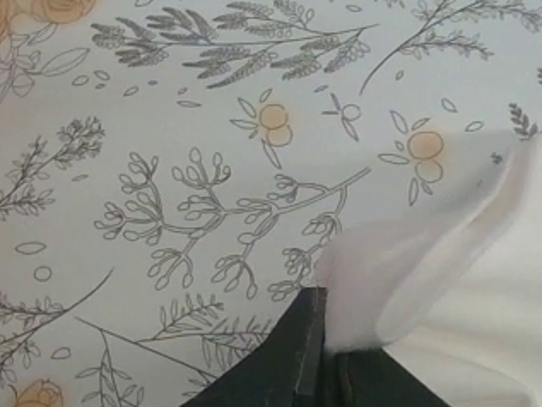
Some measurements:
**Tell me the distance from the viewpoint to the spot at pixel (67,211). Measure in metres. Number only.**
0.257

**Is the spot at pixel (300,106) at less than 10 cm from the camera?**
No.

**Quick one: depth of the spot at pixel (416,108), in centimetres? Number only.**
24.7

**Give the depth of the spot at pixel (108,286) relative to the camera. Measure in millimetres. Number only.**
246

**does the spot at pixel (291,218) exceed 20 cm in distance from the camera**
Yes.

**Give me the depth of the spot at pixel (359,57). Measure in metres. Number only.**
0.256

